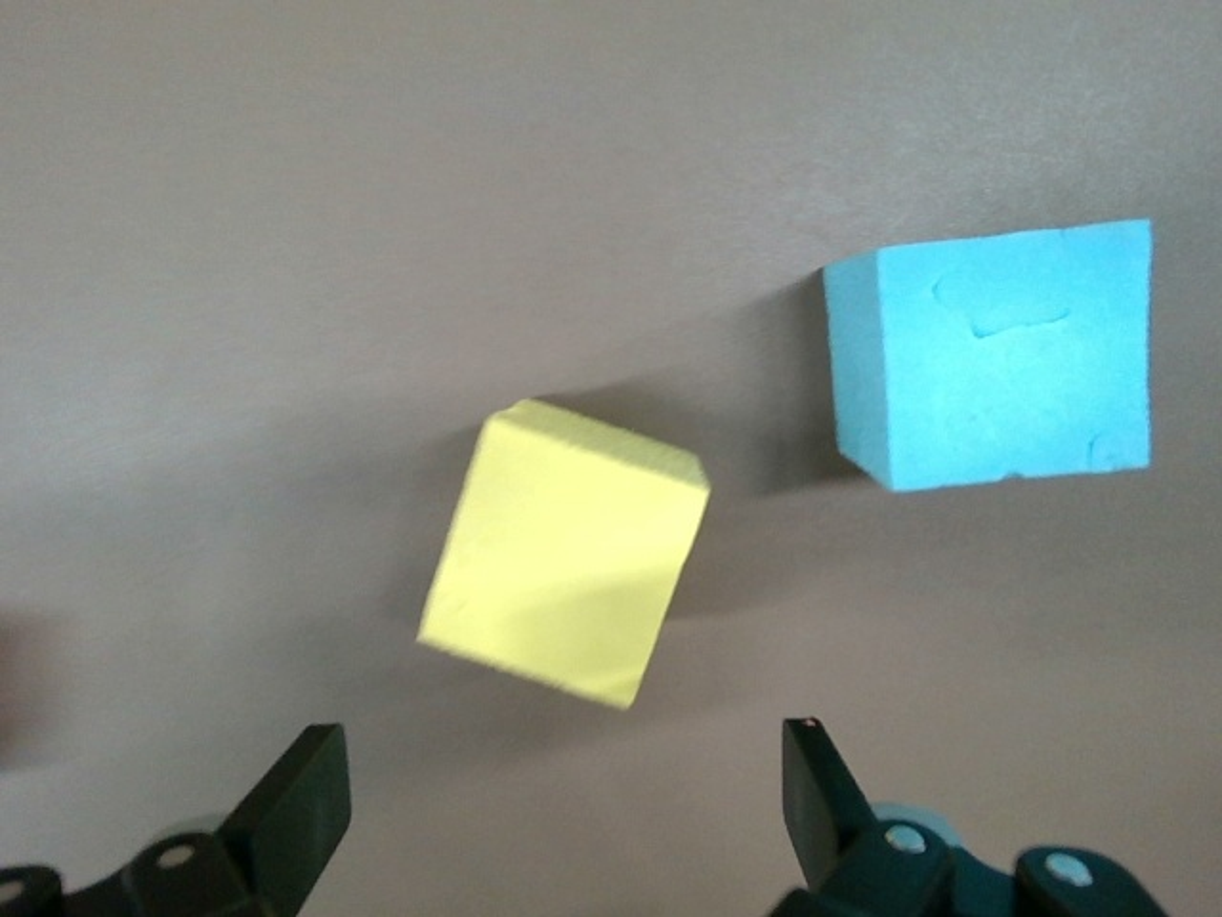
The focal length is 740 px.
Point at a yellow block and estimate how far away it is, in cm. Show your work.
Location: (579, 511)
Edges: (456, 514), (675, 587)
Span in pixels = √((675 − 456)² + (587 − 514)²) = 231 px
Real span ≈ 5.9 cm
Depth = focal length × real span / span in pixels = 740 × 5.9 / 231 = 18.9 cm
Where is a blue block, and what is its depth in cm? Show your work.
Location: (990, 358)
Edges: (985, 238), (1007, 476)
Span in pixels = √((1007 − 985)² + (476 − 238)²) = 239 px
Real span ≈ 5.7 cm
Depth = focal length × real span / span in pixels = 740 × 5.7 / 239 = 17.6 cm
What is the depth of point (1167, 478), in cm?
23.3
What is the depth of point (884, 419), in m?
0.182
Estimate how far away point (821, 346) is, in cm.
23.2
